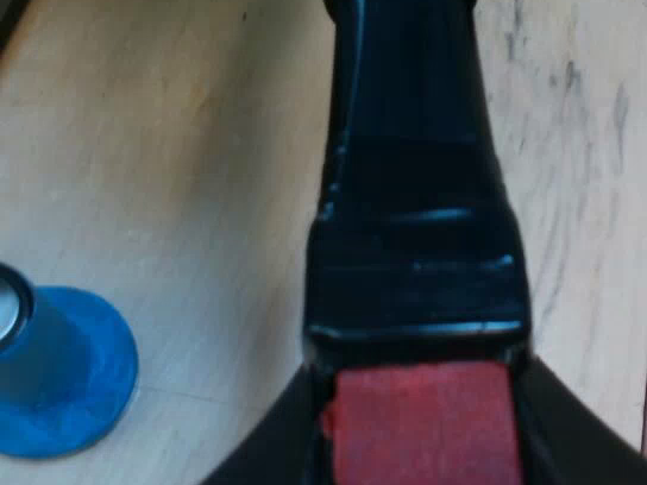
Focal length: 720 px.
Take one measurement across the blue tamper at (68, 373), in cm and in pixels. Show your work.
Physical size ≈ 4.8 cm
Opposite edges: (68, 288), (68, 452)
Size in the image = 452 - 288 = 164 px
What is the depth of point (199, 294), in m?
0.24
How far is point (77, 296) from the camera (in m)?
0.22
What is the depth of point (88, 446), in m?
0.21
